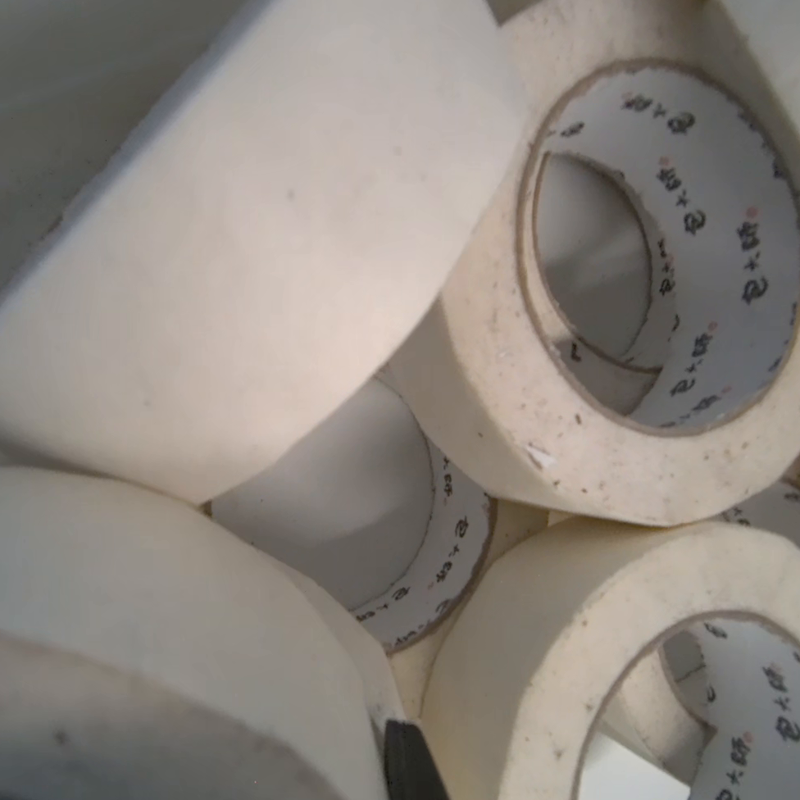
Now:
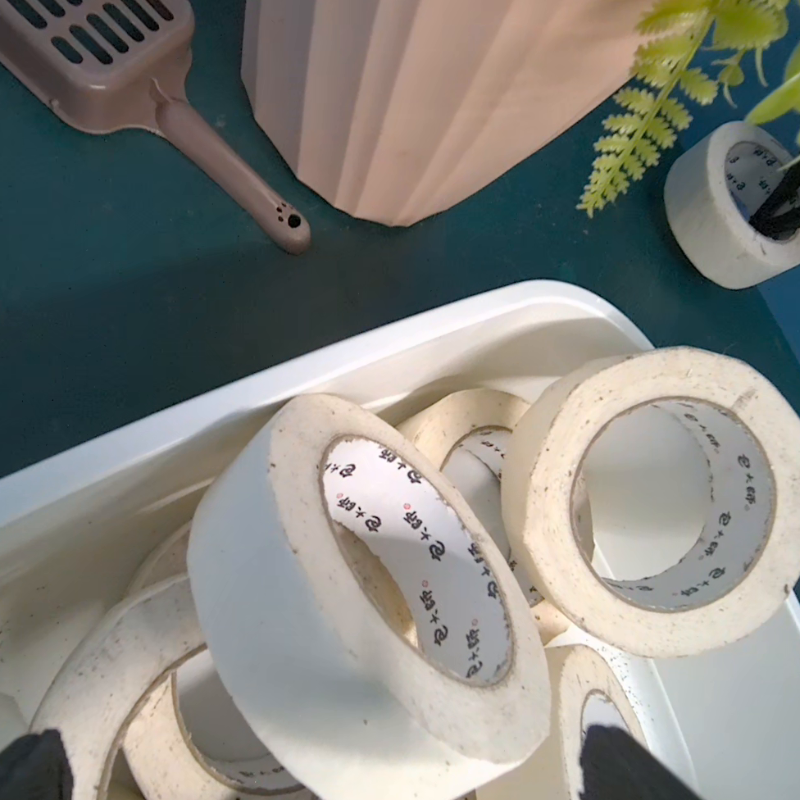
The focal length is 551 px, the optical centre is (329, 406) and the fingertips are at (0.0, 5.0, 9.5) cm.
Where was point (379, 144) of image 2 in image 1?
out of view
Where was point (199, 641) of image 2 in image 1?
[654, 50]
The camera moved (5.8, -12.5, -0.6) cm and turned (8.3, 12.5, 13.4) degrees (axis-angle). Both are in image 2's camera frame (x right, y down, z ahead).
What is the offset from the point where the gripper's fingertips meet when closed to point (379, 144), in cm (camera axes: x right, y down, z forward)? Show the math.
In image 1: out of view, so can't triangulate
Depth: about 24.5 cm
Right of the camera: about 2.2 cm
Down from the camera: about -10.9 cm
From the fingertips = (right, down, depth) - fingertips = (2.2, -10.9, 24.5) - (0.0, 5.0, 9.5) = (2.2, -15.9, 15.0) cm
Between the fingers? no
